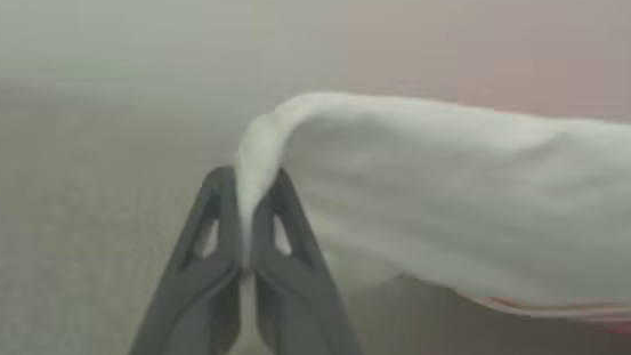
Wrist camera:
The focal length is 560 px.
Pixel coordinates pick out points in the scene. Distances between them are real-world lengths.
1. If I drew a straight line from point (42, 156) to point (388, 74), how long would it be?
274 mm.
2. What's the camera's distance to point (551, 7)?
430 mm.
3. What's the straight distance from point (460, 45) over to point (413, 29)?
40 mm.
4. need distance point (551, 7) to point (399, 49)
117 mm.
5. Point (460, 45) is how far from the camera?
449 mm.
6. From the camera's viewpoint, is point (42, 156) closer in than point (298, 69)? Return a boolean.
True
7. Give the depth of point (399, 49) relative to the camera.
453 mm.
